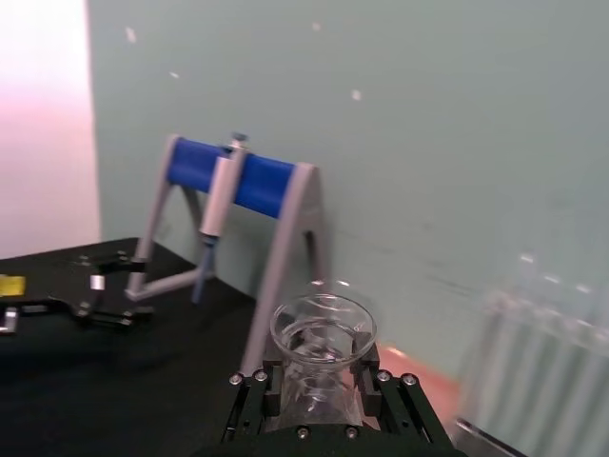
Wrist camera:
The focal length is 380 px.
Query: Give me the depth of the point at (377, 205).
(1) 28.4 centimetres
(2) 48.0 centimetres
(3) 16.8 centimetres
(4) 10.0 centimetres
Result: 2
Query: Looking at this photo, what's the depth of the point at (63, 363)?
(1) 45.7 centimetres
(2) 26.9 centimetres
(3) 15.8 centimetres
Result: 1
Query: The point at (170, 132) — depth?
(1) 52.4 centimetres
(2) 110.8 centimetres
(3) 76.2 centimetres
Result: 3
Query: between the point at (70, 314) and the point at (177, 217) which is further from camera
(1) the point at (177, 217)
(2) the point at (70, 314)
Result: 1
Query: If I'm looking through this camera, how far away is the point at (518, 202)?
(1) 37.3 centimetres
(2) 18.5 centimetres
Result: 1
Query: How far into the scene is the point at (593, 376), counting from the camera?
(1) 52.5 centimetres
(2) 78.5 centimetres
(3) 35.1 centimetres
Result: 3
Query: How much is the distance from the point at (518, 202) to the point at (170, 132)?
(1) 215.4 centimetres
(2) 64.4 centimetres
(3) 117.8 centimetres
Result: 2
